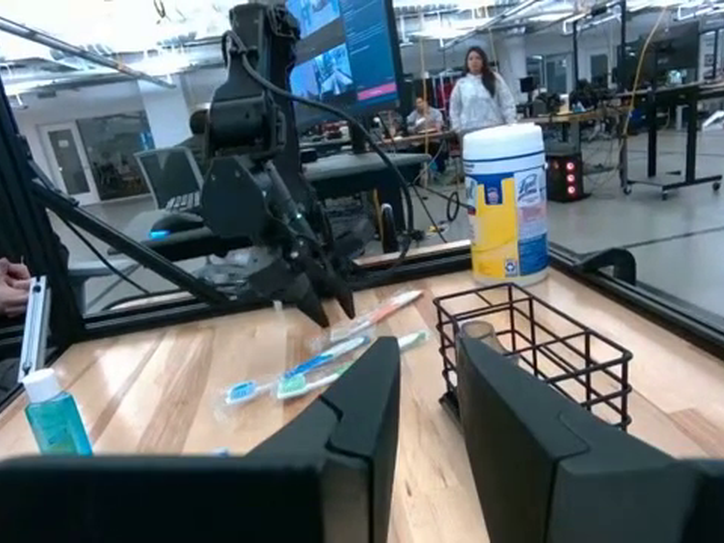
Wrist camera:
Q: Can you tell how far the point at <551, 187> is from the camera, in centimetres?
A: 488.1 centimetres, roughly.
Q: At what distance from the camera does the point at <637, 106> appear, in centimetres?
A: About 449.1 centimetres.
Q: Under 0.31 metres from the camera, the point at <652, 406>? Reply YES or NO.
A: NO
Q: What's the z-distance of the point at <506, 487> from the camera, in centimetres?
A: Looks like 7.5 centimetres.
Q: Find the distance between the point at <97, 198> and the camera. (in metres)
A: About 5.071 metres from the camera.
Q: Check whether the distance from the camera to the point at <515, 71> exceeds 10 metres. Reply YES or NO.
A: NO
